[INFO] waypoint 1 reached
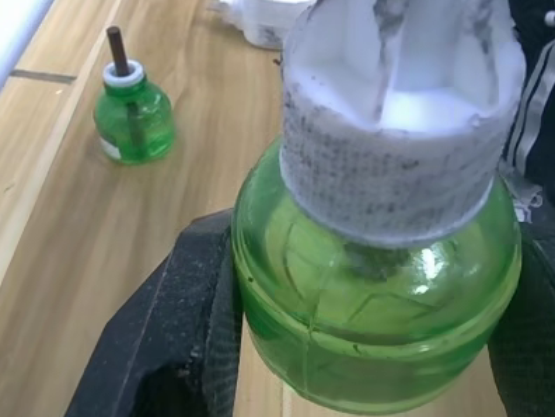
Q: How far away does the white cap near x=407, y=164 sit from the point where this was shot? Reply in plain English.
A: Relative to the camera, the white cap near x=407, y=164 sits at a depth of 2.2 inches.
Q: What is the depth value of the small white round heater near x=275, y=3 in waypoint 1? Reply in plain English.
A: The distance from the camera to the small white round heater near x=275, y=3 in waypoint 1 is 14.4 inches.
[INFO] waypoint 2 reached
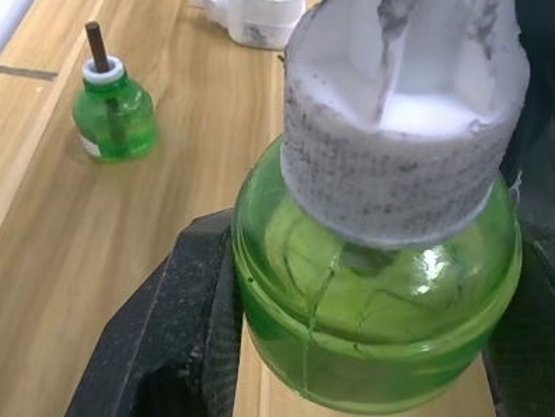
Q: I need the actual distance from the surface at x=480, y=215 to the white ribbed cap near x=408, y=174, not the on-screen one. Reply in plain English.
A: In the real scene, the surface at x=480, y=215 and the white ribbed cap near x=408, y=174 are separated by 0.6 inches, point to point.
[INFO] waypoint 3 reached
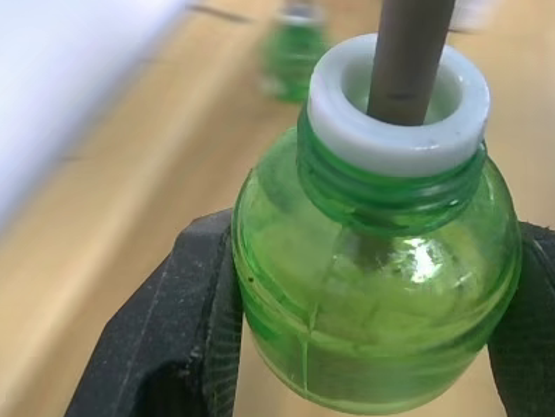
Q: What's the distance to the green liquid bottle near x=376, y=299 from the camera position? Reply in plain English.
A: Along the camera's viewing axis, the green liquid bottle near x=376, y=299 is 2.7 inches out.
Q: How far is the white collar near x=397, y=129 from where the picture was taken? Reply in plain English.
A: Along the camera's viewing axis, the white collar near x=397, y=129 is 2.3 inches out.
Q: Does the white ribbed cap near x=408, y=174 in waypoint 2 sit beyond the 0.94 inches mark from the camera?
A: yes
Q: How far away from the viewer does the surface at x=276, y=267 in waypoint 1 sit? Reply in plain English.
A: The z-distance from the camera to the surface at x=276, y=267 in waypoint 1 is 2.8 inches.
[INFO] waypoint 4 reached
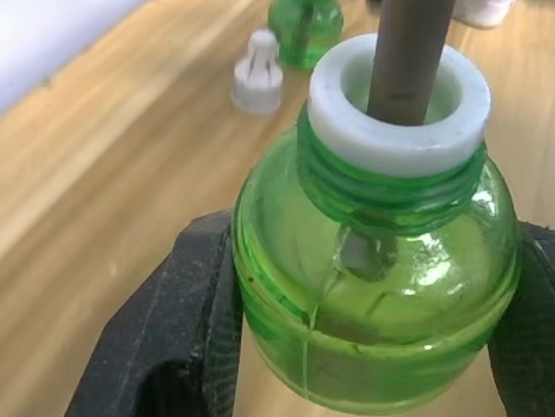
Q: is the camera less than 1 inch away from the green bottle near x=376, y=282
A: no
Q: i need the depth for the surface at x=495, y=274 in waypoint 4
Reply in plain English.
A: The photo places the surface at x=495, y=274 in waypoint 4 at a depth of 2.7 inches.
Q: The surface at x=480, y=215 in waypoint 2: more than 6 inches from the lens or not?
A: no
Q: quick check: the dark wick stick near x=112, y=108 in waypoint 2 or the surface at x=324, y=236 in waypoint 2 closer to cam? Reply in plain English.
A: Of the dark wick stick near x=112, y=108 in waypoint 2 and the surface at x=324, y=236 in waypoint 2, the one in front from the camera's view is the surface at x=324, y=236 in waypoint 2.
